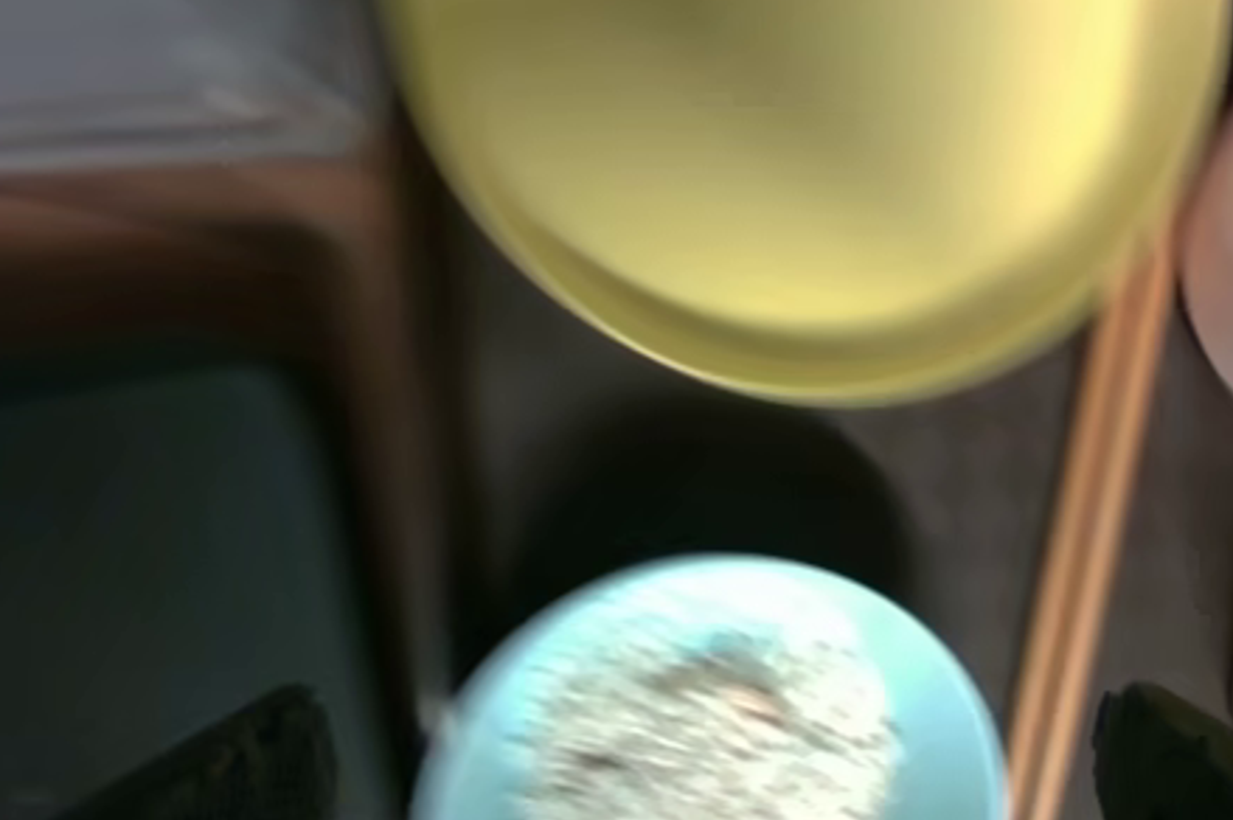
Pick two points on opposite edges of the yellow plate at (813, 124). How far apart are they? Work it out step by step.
True size ≈ 17.5 cm
Edge pixels: (436, 154), (1192, 154)
Size in the image = 1192 - 436 = 756 px
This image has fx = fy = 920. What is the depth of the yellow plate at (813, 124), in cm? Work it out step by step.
Distance = focal length · true size / size in the image = 920 · 17.5 / 756 = 21.3 cm
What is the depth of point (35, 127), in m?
0.198
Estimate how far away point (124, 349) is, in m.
0.208
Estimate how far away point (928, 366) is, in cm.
22.3
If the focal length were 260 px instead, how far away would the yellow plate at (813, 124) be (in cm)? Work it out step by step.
Distance = focal length · true size / size in the image = 260 · 17.5 / 756 = 6.0 cm
